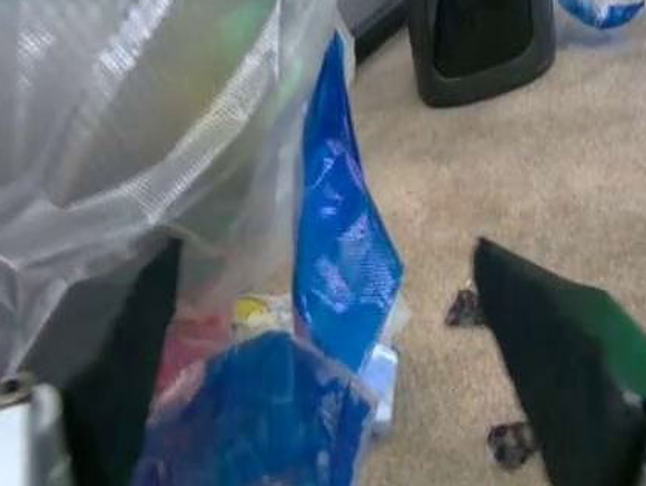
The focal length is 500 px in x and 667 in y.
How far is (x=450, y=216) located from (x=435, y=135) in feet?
0.628

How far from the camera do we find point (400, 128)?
2.898ft

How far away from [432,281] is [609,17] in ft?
1.574

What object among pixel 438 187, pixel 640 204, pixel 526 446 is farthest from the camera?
pixel 438 187

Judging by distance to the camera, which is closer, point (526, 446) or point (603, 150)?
point (526, 446)

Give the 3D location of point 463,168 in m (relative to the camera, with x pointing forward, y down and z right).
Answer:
(0.732, -0.077, 0.197)

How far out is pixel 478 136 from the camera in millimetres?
775

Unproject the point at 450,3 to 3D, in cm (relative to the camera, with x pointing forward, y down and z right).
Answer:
(80.4, -27.6, 19.6)

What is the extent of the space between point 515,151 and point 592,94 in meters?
0.132

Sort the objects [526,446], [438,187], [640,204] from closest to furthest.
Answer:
1. [526,446]
2. [640,204]
3. [438,187]

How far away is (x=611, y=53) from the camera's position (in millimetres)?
800

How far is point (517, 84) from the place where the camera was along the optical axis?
2.706 ft

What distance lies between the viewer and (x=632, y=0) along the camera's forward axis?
0.814m

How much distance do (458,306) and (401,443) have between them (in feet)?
0.472

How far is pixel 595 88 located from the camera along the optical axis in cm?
74.8

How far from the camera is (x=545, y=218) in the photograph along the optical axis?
0.600 metres

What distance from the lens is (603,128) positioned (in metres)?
0.677

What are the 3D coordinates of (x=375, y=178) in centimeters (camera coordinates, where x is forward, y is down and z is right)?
(80.2, -7.5, 8.1)

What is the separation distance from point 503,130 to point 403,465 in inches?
18.09

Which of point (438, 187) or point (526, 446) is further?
point (438, 187)

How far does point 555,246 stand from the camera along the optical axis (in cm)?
56.2

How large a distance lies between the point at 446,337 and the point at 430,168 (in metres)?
0.283
